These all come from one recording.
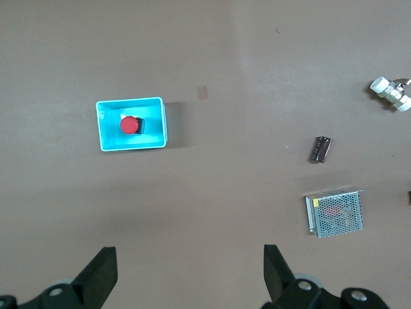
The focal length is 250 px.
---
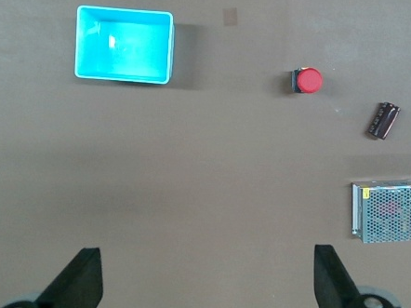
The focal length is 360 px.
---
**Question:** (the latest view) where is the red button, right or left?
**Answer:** Right.

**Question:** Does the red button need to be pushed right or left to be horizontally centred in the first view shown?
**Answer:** Right.

